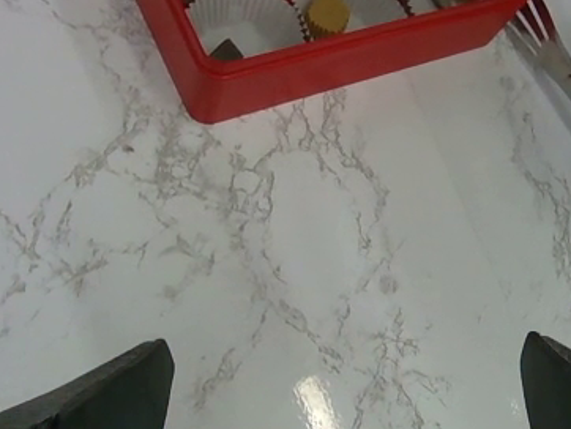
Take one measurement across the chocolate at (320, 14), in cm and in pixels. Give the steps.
Real size ≈ 3.0 cm
Edge pixels: (305, 16), (349, 11)
Size in the image = √((349 − 305)² + (16 − 11)²) = 44 px
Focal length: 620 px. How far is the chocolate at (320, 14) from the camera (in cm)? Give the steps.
Distance from the camera = focal length × real size ÷ size in the image = 620 × 3.0 ÷ 44 = 42.3 cm
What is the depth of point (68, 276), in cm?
33.4
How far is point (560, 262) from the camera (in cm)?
44.5
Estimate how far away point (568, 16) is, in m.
0.508
